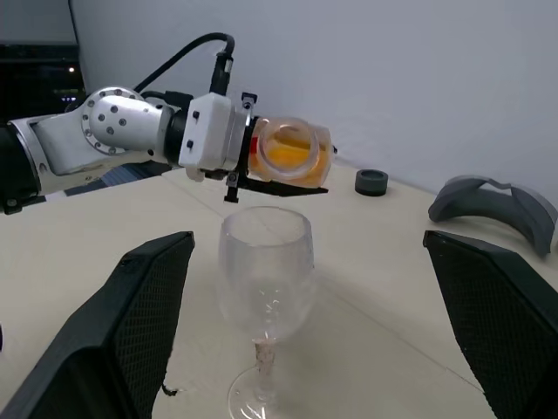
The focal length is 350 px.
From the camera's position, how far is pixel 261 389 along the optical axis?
0.290 meters

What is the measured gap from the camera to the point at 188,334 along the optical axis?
347 millimetres

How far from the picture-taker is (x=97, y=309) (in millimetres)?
62

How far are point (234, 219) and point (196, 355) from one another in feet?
0.571

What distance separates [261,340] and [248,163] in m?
0.126

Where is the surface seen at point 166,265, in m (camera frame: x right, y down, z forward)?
(-0.025, 0.013, 0.080)

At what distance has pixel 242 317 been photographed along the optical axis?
0.218 m

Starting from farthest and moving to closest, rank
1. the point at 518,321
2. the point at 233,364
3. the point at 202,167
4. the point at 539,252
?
1. the point at 539,252
2. the point at 233,364
3. the point at 202,167
4. the point at 518,321

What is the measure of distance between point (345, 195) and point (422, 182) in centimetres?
16.4

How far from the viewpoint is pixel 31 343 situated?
0.332m

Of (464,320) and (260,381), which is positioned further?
(260,381)

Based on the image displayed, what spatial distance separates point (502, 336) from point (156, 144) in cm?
26.0

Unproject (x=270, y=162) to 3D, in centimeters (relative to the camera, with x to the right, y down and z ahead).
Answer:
(-0.3, -3.4, 24.7)

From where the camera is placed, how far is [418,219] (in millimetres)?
574

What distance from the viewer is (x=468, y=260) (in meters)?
0.080

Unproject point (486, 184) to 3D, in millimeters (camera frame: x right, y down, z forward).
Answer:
(314, -39, 507)

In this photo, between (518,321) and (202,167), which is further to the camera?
(202,167)

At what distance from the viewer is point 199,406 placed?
28.0 cm

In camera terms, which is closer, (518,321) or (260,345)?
(518,321)

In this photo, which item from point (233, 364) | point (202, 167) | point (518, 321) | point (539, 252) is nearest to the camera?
point (518, 321)

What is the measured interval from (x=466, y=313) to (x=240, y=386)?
26.2cm

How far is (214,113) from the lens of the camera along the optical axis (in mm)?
232
